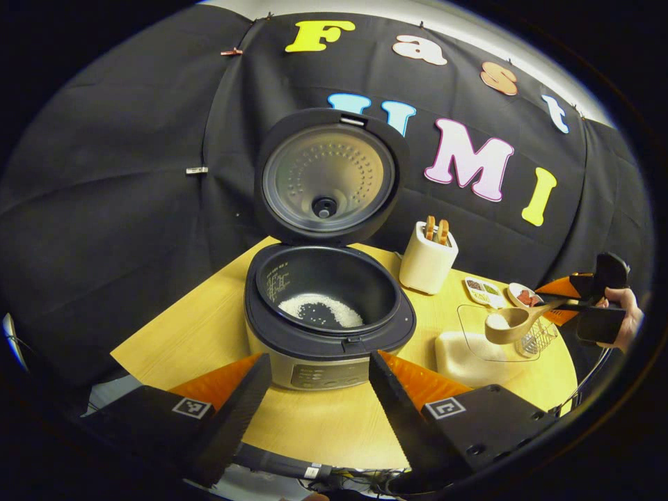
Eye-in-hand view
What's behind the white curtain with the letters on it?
The curtain with the letters on it is black, not white, and what's behind it can't be seen.
Nearer to camera: the point at (337, 345), or the black-and-silver rice cooker at (328, 313)?
The point at (337, 345) is nearer the lens.
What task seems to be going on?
Someone seems to be scooping or adding rice to a rice cooker using hand-held grippers.
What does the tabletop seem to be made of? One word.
Wood
